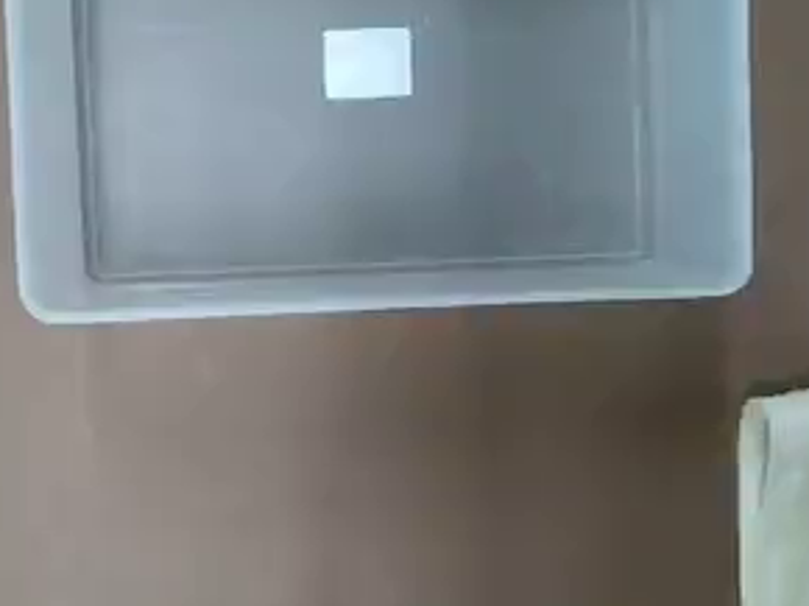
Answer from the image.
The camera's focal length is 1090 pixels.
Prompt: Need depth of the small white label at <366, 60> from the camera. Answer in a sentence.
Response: The camera is 56.6 centimeters from the small white label at <366, 60>.

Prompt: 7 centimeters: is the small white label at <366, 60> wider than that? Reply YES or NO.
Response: NO

